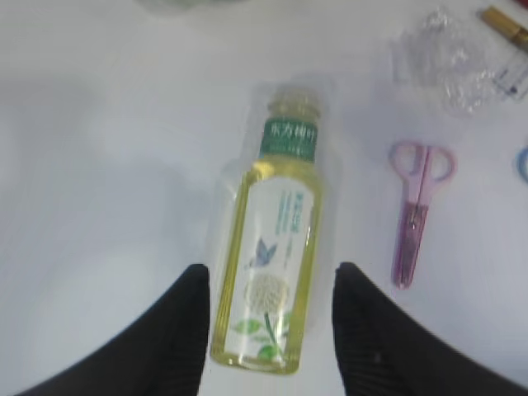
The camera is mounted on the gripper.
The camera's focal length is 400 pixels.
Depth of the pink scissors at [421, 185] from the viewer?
33.1 centimetres
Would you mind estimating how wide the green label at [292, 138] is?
2.6 centimetres
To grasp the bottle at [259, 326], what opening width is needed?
5.6 centimetres
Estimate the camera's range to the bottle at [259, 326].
25.2 centimetres
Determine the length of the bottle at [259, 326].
21.7 centimetres
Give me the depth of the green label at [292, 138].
28.4 centimetres
